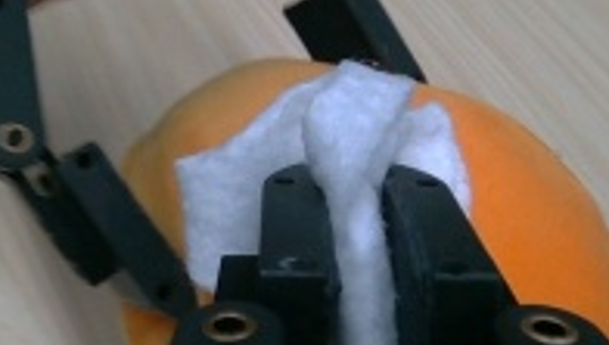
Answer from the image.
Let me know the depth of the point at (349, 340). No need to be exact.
3 inches.
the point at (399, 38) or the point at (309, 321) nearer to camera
The point at (309, 321).
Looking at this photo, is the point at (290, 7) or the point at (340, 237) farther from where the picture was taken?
The point at (290, 7).
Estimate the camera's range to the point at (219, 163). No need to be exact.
4 inches.
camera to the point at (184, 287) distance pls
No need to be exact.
4 inches.
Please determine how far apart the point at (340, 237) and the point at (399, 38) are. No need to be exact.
3 inches.
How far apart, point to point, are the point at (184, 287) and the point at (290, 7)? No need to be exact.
3 inches.
